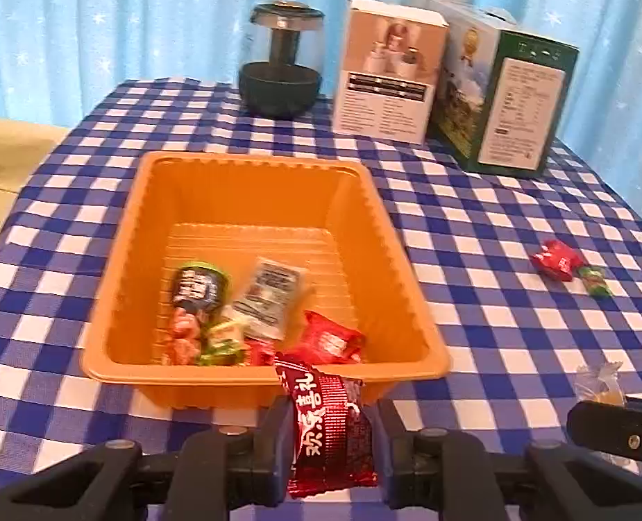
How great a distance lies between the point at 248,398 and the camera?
319mm

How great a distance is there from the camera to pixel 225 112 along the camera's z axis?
2.457 ft

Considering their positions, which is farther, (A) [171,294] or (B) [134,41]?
(B) [134,41]

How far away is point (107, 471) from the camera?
79 mm

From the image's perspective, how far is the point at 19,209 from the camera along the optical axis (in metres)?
0.47

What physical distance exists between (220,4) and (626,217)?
2.772 ft

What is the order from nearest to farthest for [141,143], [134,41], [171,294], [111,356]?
1. [111,356]
2. [171,294]
3. [141,143]
4. [134,41]

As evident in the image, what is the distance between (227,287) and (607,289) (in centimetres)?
38.8

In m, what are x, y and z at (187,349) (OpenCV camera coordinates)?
(-0.093, 0.060, 0.346)

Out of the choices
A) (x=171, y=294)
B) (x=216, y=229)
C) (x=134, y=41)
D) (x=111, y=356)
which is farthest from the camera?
(x=134, y=41)

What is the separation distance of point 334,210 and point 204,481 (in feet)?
1.45

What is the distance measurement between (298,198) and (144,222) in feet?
0.53

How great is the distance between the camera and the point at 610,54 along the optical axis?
865 millimetres

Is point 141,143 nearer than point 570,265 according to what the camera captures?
No

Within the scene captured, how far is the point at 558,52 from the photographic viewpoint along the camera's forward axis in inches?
23.27

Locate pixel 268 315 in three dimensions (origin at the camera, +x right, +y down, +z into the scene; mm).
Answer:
(-38, 40, 380)

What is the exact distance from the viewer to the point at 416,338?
1.089 feet

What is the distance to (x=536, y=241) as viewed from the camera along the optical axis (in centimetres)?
56.8

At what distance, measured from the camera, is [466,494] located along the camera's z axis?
0.07 metres

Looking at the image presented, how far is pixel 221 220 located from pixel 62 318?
0.618 ft

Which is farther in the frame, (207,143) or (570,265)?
(207,143)

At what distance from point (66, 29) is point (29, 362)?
3.312 ft

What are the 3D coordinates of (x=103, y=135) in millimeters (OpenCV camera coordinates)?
(-287, -167, 633)
